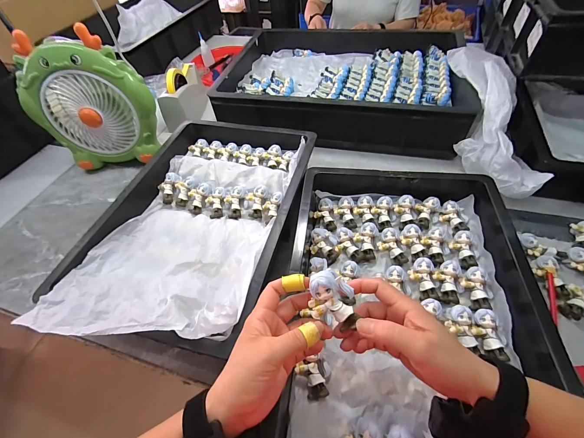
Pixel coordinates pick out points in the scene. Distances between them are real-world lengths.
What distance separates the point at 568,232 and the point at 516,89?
31.9cm

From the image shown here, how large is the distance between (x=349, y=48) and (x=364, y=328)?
84.3 centimetres

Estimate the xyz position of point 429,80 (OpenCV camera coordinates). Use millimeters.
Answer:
(334, -338, 668)

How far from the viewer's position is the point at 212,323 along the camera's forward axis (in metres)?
0.32

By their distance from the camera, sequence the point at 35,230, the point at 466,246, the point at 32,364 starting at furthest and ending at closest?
1. the point at 32,364
2. the point at 35,230
3. the point at 466,246

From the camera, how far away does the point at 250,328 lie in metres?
0.26

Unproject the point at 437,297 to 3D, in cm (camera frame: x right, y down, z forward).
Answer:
(20.4, 11.0, 38.7)

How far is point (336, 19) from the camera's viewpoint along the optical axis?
113.6 centimetres

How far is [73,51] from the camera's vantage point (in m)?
0.50

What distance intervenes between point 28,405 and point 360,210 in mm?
1768

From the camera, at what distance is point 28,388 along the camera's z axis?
1.29 m

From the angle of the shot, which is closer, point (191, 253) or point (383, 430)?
point (383, 430)

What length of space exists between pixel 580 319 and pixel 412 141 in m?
0.40

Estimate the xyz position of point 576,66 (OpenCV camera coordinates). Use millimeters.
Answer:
(524, -281, 506)

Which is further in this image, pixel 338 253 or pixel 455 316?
pixel 338 253

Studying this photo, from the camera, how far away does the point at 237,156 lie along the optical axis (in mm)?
601

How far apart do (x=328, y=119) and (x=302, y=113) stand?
0.202 feet

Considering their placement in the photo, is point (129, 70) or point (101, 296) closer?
point (101, 296)

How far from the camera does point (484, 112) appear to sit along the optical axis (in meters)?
0.53

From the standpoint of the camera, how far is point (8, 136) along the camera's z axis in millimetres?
693

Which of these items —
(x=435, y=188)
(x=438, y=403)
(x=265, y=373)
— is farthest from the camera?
(x=435, y=188)

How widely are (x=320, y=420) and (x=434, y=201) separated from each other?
1.231 ft

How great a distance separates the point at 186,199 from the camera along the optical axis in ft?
1.78
